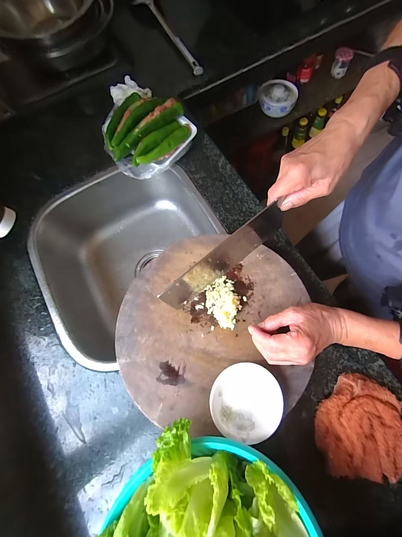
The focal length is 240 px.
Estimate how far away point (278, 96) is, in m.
0.946
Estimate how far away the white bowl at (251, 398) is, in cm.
33.7
